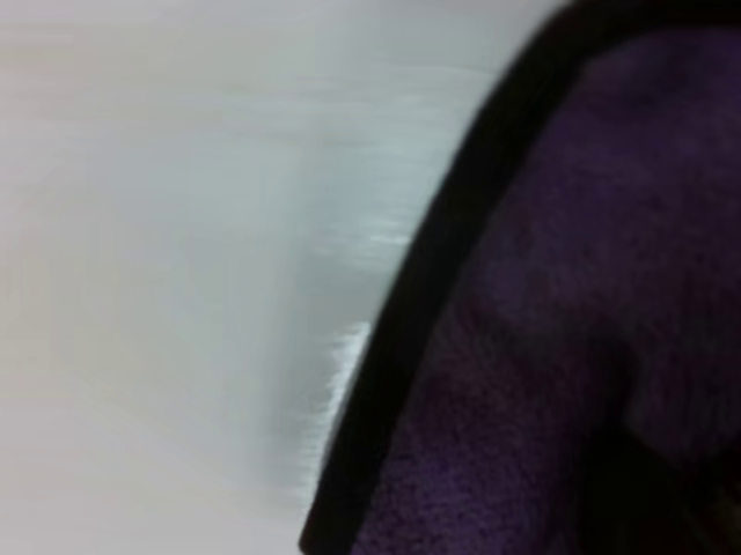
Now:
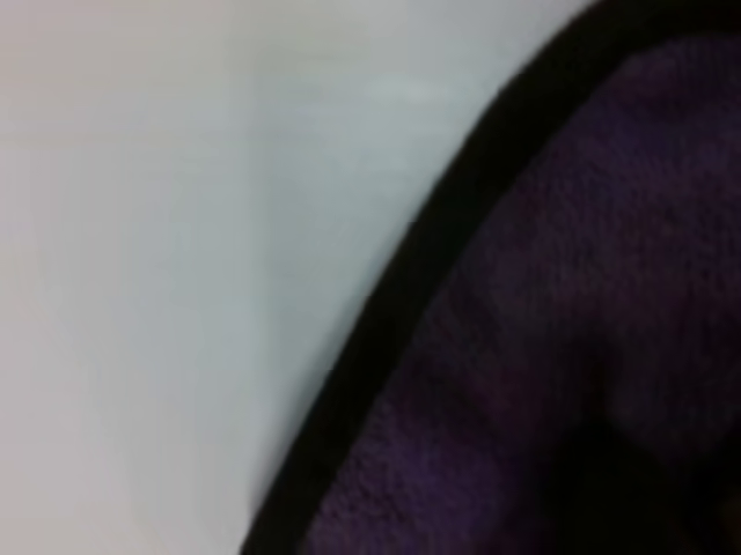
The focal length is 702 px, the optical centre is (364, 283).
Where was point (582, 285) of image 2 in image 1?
moved
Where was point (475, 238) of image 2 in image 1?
moved
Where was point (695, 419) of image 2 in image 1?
moved
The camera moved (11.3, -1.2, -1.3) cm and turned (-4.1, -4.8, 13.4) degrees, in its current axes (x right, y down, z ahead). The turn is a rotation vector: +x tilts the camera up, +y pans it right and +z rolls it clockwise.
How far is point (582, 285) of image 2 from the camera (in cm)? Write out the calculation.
Match in image 1: it moved, so can't triangulate
Depth by eye ≈ 11.1 cm
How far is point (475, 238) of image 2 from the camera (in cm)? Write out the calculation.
Match in image 1: it moved, so can't triangulate
Depth by eye ≈ 11.3 cm
